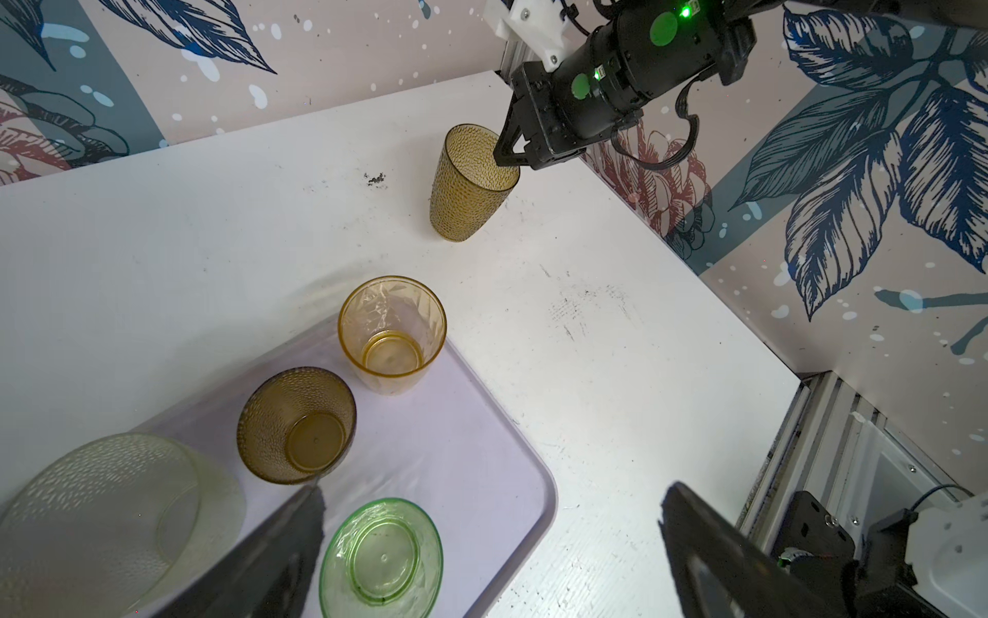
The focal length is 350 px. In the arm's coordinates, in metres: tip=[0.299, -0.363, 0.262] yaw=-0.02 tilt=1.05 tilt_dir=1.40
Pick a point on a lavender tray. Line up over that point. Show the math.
Lavender tray: pixel (454, 455)
Going straight down, the gripper lands at: (422, 523)
Gap right in the image: about 0.032 m
Gap up in the image: about 0.054 m
Image right, in the arm's axes = (cos(yaw), sin(yaw)) = (cos(-0.02), sin(-0.02)) = (1.000, -0.020)
Image up, in the arm's axes = (-sin(yaw), cos(yaw)) = (0.020, 1.000)
Move = gap right * image right + gap up * image up = 0.032 * (1.000, -0.020) + 0.054 * (0.020, 1.000) = (0.033, 0.053) m
Target = tip + move = (0.299, -0.363) + (0.033, 0.053) = (0.332, -0.310) m
Distance to move = sqrt(0.033^2 + 0.053^2) = 0.062 m
Lined up already (within 0.02 m)? 0.062 >= 0.02, so no
